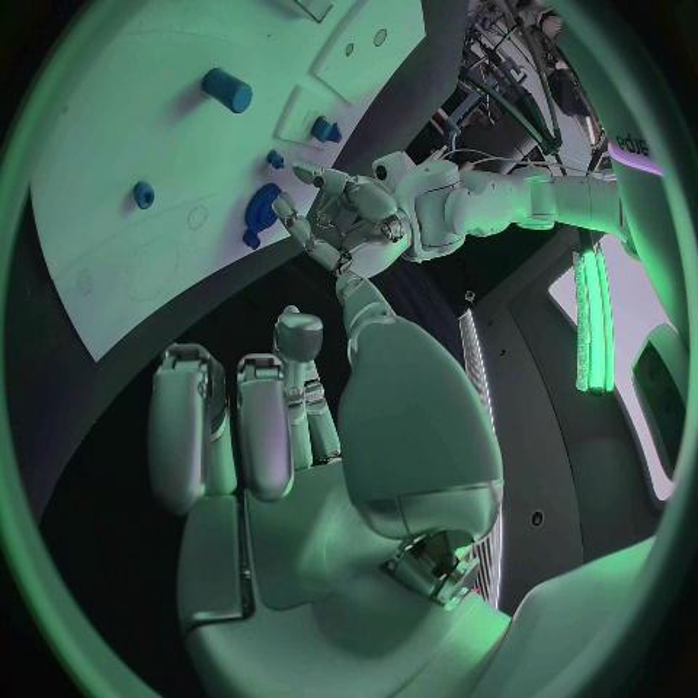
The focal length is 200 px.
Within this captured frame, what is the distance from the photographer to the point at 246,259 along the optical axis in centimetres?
30.0

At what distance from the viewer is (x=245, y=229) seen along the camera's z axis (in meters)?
0.236

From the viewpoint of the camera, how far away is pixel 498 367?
1.851 metres

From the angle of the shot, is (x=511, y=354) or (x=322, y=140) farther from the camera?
(x=511, y=354)

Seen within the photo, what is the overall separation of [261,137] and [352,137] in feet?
0.685

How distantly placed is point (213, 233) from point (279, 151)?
11.2 cm

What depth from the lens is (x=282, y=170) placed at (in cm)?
21.4

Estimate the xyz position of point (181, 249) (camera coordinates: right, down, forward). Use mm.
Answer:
(-173, -84, 156)

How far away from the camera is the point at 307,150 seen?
0.218 meters

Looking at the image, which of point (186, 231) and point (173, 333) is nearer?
point (186, 231)

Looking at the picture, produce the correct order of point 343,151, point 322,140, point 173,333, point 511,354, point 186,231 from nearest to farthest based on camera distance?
1. point 186,231
2. point 322,140
3. point 173,333
4. point 343,151
5. point 511,354

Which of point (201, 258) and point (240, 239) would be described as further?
point (240, 239)

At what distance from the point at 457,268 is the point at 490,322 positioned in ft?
2.689

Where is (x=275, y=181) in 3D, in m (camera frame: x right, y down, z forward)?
(-0.092, -0.180, 0.218)

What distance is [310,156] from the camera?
23.3 cm

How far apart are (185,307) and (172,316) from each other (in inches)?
0.91

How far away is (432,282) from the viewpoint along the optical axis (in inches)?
101.67

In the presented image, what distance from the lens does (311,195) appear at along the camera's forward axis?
0.329m

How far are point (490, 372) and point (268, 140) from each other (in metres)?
2.556

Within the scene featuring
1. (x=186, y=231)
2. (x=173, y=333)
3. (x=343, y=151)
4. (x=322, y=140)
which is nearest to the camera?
(x=186, y=231)

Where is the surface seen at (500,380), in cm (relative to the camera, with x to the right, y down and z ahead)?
(173.9, 28.8, 174.0)

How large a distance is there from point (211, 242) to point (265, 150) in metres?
0.108

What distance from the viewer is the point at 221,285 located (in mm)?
281
